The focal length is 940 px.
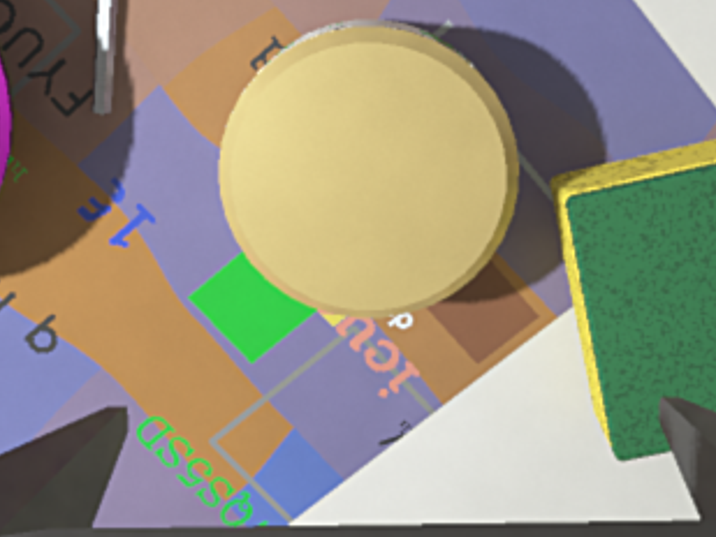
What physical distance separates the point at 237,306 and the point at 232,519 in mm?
80

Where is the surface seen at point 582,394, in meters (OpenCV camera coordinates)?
(0.076, 0.042, 0.320)

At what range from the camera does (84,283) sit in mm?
310

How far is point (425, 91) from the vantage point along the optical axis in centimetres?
25.2

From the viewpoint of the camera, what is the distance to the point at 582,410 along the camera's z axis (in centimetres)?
32.2

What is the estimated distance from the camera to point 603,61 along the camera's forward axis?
283mm

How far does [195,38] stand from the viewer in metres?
0.283

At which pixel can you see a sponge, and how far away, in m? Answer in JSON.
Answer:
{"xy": [675, 290], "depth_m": 0.273}

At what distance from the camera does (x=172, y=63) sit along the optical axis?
0.938ft

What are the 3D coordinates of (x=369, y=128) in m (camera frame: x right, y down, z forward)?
(0.003, -0.039, 0.256)

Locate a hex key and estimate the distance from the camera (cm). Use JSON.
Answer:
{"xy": [105, 3], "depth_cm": 27.6}

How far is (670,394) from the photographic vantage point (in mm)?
284

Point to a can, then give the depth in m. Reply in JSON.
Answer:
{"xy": [369, 170], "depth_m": 0.260}

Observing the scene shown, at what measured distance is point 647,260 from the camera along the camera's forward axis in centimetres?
27.0
